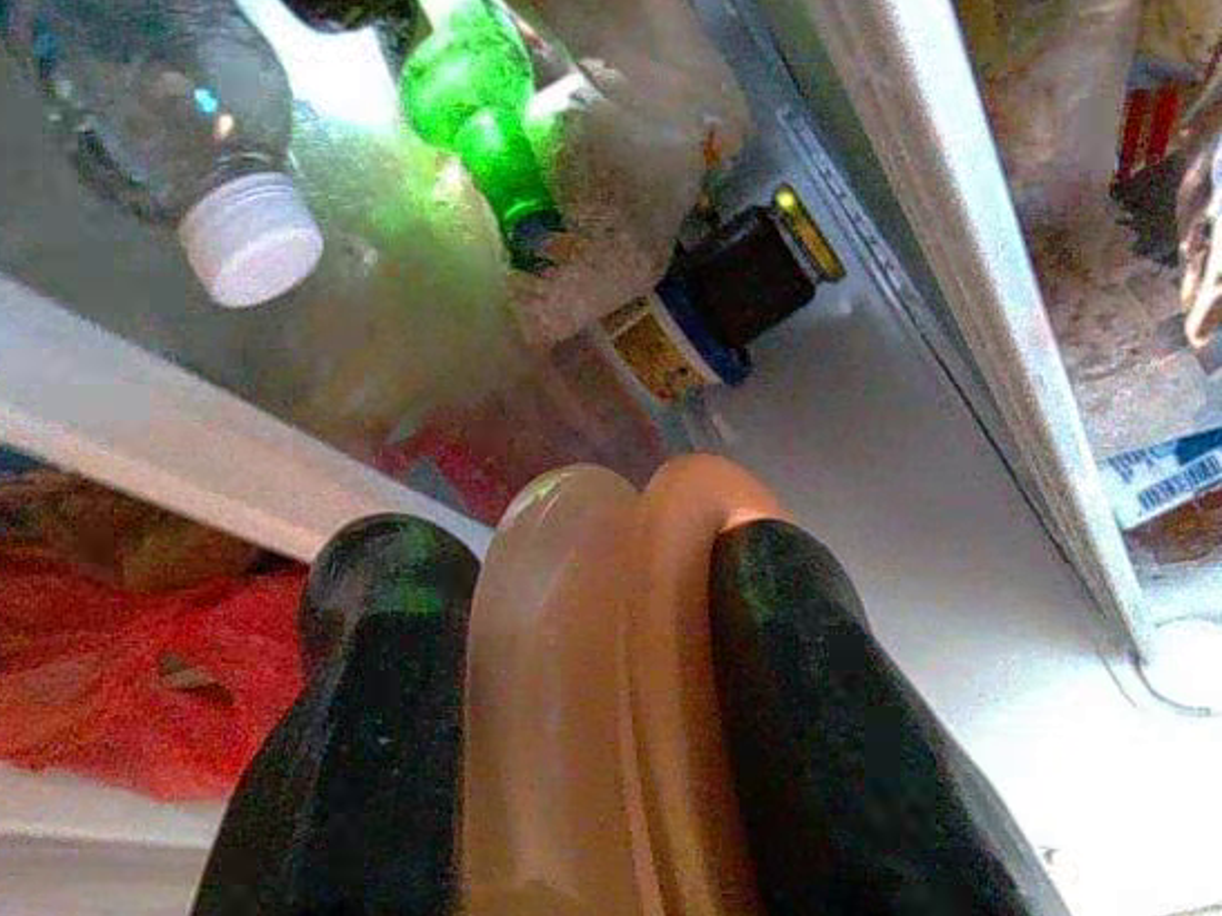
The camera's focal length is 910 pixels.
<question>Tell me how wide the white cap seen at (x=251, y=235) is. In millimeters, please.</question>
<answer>It measures about 29 millimeters.</answer>
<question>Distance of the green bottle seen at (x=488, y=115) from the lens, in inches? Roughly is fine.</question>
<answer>17 inches from the camera.</answer>
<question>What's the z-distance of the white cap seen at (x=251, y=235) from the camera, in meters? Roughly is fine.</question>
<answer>The white cap seen at (x=251, y=235) sits about 0.20 meters away.</answer>
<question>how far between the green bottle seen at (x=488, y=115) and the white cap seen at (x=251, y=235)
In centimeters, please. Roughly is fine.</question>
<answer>approx 26 centimeters</answer>
